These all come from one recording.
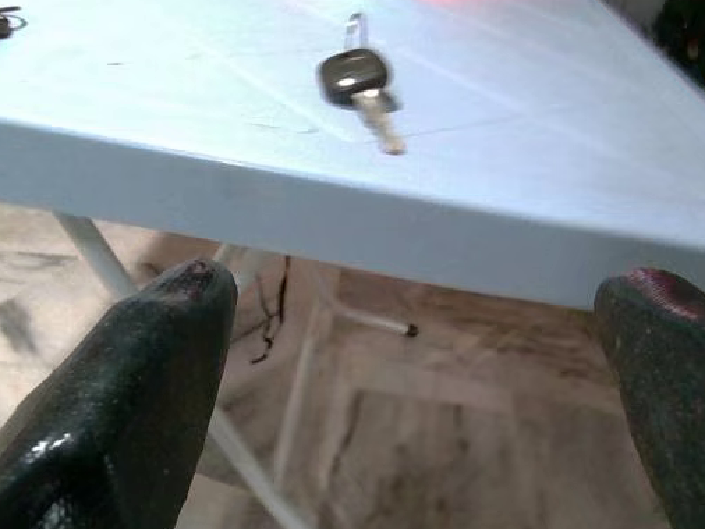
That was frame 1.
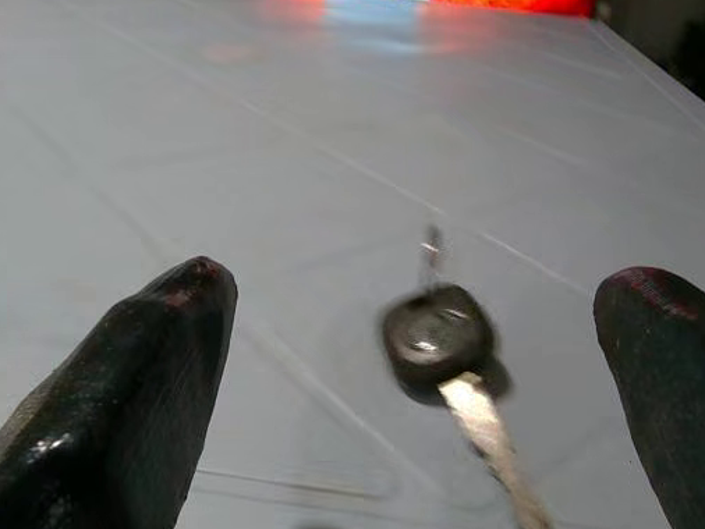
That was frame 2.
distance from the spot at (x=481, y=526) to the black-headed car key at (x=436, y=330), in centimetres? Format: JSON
{"result_cm": 6.0}
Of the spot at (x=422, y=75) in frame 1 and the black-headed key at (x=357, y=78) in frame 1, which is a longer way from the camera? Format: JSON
{"result": "spot at (x=422, y=75) in frame 1"}
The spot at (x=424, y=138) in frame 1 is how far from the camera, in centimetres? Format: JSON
{"result_cm": 24.9}
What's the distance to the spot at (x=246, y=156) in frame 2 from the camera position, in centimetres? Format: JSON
{"result_cm": 29.2}
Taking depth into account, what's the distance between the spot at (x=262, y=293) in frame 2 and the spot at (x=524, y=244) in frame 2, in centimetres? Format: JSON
{"result_cm": 11.8}
